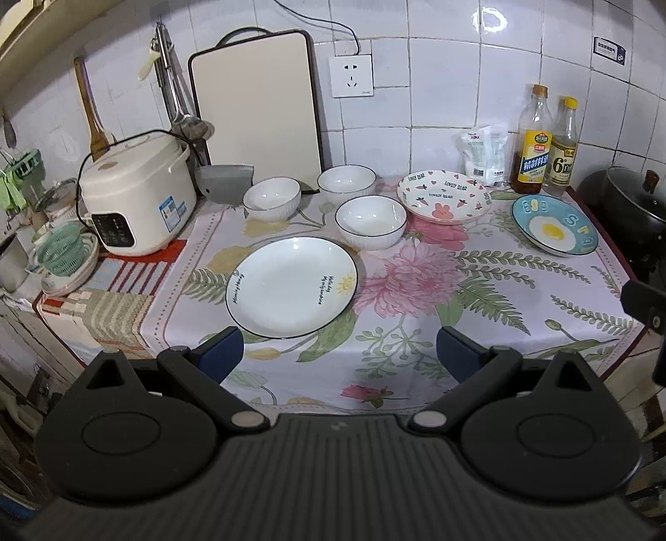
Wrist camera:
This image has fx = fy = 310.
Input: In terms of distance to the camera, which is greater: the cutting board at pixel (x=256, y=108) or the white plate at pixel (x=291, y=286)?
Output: the cutting board
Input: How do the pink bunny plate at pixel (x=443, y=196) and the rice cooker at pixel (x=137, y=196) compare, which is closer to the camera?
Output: the rice cooker
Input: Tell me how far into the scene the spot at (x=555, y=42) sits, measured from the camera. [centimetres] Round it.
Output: approximately 42 cm
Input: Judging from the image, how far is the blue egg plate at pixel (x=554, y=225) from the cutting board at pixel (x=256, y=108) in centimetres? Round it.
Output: approximately 68 cm
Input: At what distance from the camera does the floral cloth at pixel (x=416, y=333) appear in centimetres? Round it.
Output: approximately 40 cm
